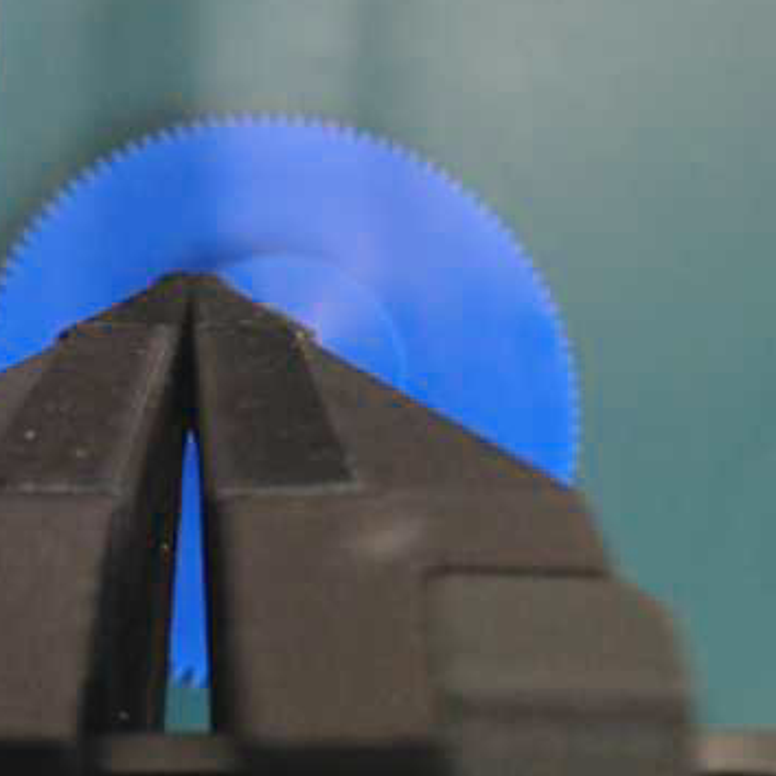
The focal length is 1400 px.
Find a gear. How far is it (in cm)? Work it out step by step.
Pixel: (327, 222)
Edge pixels: (30, 229), (559, 321)
Span in pixels = sqrt((559 - 30)^2 + (321 - 229)^2) = 537 px
Actual span: about 14.0 cm
Distance = focal length * actual span / span in pixels = 1400 * 14.0 / 537 = 36.5 cm
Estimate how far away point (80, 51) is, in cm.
39.4
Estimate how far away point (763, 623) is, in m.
0.342
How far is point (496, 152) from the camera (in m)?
0.392
